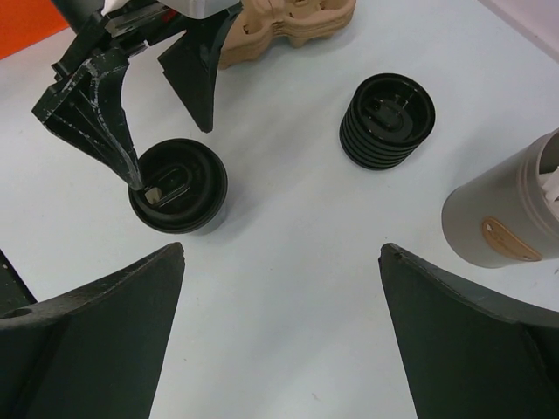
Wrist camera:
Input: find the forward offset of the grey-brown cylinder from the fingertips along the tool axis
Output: The axial distance from the jaws to the grey-brown cylinder is 114 millimeters.
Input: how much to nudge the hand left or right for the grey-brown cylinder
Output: The arm's lateral step to align the jaws with the grey-brown cylinder is 195 millimeters right.
